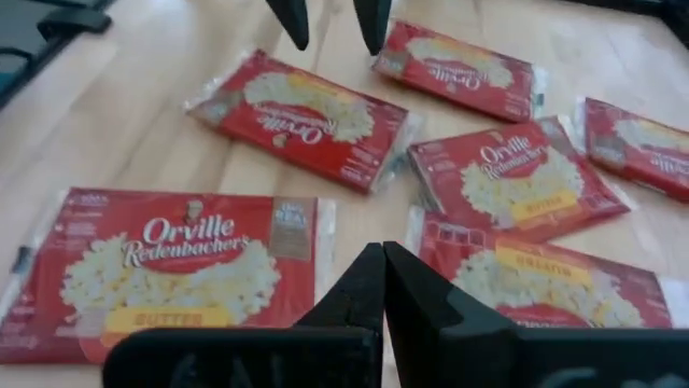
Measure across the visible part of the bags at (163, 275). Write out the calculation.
Real size ≈ 16.0 cm
Opposite edges: (26, 275), (314, 275)
Apparent size = 314 − 26 = 288 px
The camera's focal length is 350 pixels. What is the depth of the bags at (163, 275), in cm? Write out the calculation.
Depth = focal length × real size ÷ apparent size = 350 × 16.0 ÷ 288 = 19.4 cm
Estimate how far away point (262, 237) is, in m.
0.22
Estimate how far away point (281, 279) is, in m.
0.21
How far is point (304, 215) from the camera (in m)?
0.24
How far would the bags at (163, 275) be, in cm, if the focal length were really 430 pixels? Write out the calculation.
Depth = focal length × real size ÷ apparent size = 430 × 16.0 ÷ 288 = 23.9 cm
